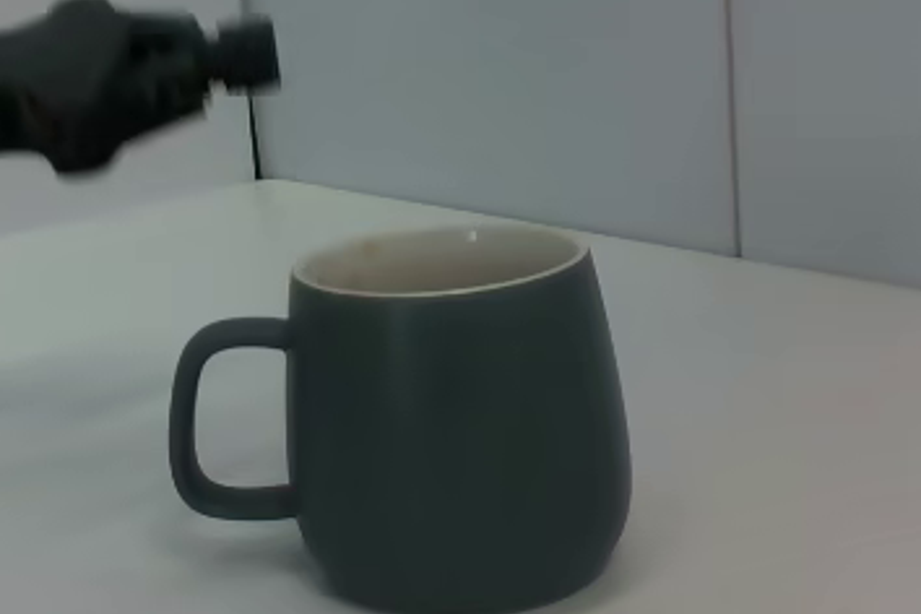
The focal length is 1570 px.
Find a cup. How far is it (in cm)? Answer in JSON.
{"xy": [459, 440], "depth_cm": 40.4}
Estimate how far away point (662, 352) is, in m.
0.609
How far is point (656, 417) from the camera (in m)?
0.539
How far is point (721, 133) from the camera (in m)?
0.716
